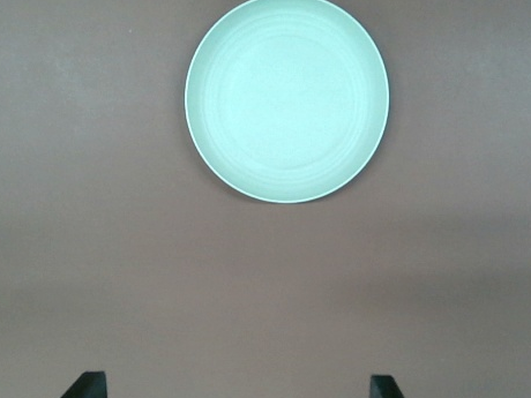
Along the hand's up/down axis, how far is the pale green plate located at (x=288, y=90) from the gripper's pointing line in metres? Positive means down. -0.169
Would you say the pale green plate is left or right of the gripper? right
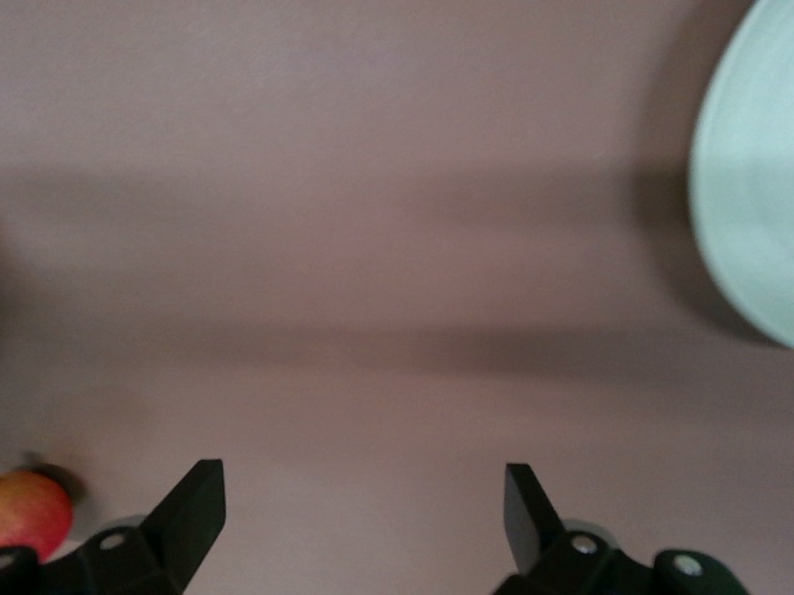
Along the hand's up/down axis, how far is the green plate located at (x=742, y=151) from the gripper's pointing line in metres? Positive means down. -0.123
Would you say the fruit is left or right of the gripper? left
